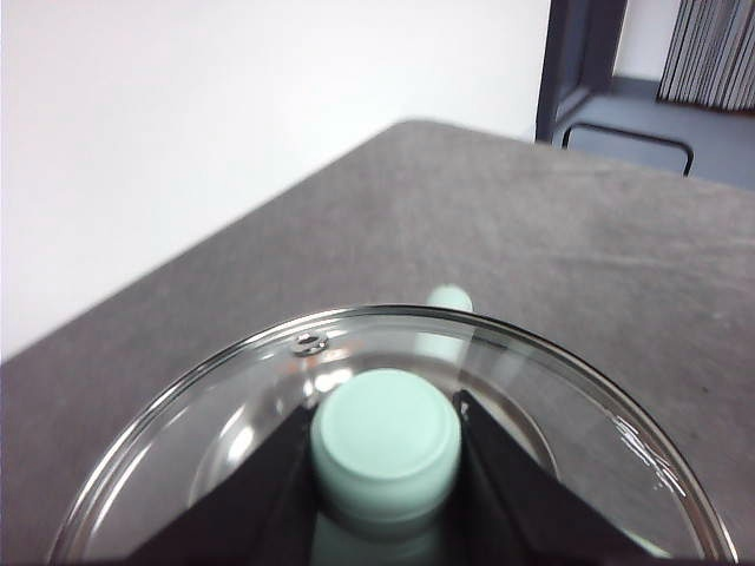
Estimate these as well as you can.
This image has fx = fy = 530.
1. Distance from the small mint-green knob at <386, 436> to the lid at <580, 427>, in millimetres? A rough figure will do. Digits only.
85
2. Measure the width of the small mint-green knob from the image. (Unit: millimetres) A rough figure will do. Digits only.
28
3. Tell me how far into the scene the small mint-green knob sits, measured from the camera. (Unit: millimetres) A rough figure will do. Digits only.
103
